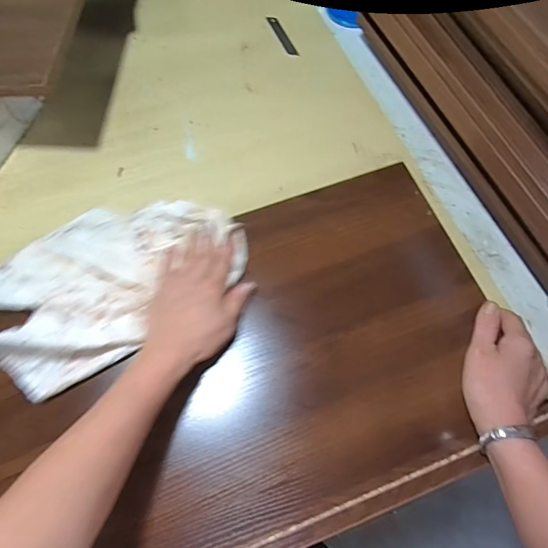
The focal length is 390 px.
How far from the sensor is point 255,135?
1.962ft

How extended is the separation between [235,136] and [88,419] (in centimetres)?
44.1

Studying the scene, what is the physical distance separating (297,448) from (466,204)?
1.350ft

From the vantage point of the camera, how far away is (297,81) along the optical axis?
63.2 cm

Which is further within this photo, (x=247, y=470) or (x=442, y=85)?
(x=442, y=85)

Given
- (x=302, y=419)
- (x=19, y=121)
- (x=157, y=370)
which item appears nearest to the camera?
(x=157, y=370)

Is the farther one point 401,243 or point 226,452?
point 401,243

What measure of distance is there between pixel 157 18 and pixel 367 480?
773 mm

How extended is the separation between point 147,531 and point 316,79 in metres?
0.646

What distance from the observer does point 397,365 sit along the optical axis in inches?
16.30

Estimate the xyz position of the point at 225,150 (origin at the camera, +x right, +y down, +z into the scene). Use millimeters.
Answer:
(-73, -185, 586)

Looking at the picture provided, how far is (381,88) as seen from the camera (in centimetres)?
63.0

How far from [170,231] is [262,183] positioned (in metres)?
0.159

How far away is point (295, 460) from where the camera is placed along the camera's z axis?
1.257 feet

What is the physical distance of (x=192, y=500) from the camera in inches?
14.62

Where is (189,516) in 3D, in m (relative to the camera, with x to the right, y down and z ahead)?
(-0.079, 0.229, 0.367)

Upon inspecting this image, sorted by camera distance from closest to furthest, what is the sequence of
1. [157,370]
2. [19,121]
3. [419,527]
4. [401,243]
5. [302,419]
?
1. [157,370]
2. [302,419]
3. [401,243]
4. [19,121]
5. [419,527]

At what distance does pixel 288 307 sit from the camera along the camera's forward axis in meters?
0.444

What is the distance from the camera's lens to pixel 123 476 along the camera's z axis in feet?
1.051

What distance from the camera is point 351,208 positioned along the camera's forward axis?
481 millimetres

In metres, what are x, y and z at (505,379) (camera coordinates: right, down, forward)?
(0.215, 0.098, 0.361)

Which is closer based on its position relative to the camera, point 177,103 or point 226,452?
point 226,452

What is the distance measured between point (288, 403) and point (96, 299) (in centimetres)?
22.9
